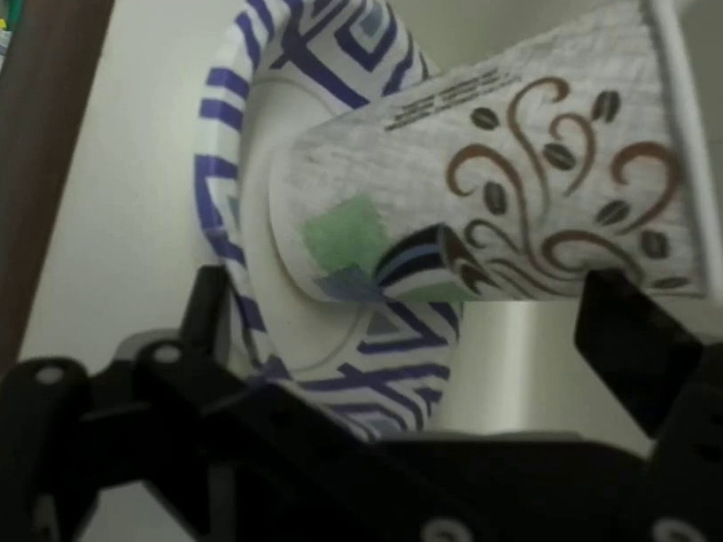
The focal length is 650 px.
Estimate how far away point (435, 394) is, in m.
0.235
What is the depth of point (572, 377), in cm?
37.5
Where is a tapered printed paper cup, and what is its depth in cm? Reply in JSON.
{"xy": [515, 177], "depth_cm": 15.5}
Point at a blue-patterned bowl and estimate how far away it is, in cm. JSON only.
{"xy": [318, 38], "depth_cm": 21.7}
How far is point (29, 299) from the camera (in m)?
0.154
